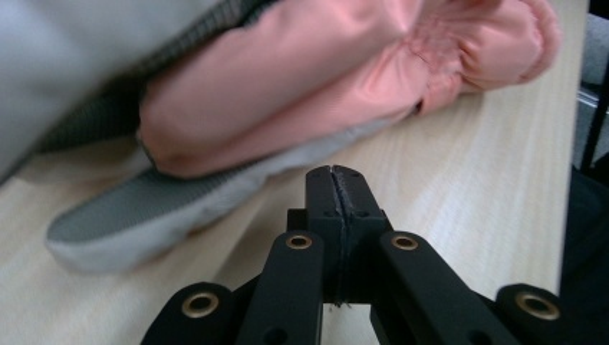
1. The spot at (287,314) nearer to the lens than the spot at (213,242)? Return a boolean.
True
2. How far from the camera would you say the spot at (213,171) is?
Approx. 4.1 inches.
3. Estimate how far from the lens the spot at (89,143) is.
Approx. 4.0 inches.
